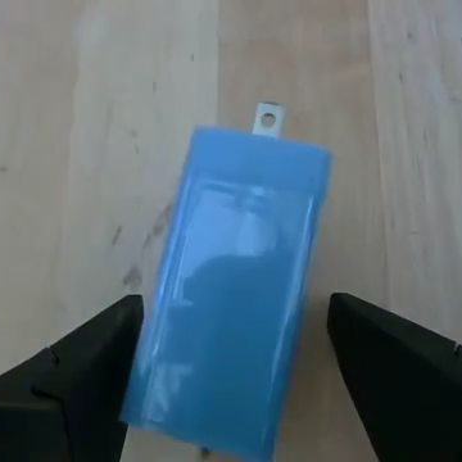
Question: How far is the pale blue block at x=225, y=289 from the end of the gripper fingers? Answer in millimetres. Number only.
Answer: 30

